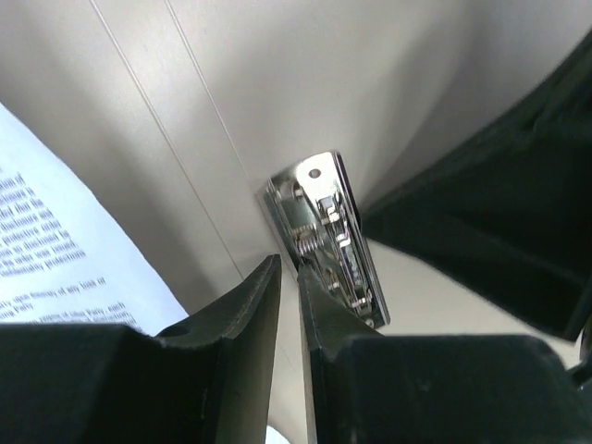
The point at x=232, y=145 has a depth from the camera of 0.134 metres.
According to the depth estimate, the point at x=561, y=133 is 0.084 metres from the camera.
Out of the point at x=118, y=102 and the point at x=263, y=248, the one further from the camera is the point at x=263, y=248.
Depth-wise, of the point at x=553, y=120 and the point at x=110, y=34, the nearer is the point at x=553, y=120.
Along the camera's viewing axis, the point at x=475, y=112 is 0.146 metres out.
